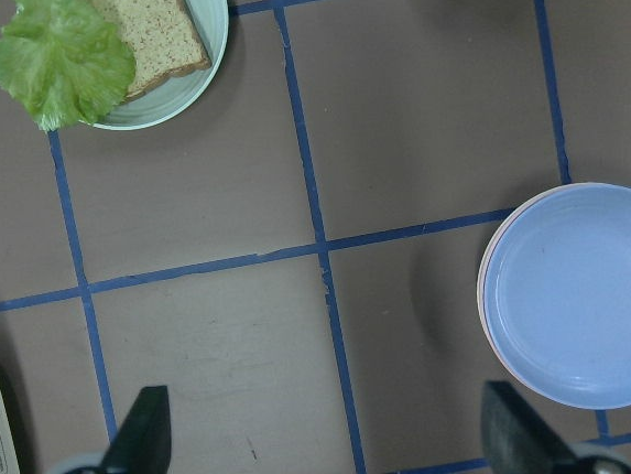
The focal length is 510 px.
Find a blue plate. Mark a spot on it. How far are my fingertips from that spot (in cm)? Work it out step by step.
Where the fingertips would meet: at (322, 394), depth ≈ 16.0 cm
Blue plate: at (557, 281), depth ≈ 49.2 cm
Ahead = object depth - fingertip depth = 49.2 - 16.0 = 33.2 cm
Right of the fingertips ≈ 25.3 cm
Down from the fingertips ≈ 1.0 cm
Straight-line distance = √(ahead² + right² + down²) = √(33.2² + 25.3² + 1.0²) = 41.8 cm
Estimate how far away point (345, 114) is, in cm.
50.0
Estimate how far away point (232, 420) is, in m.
0.516
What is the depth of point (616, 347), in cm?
49.0
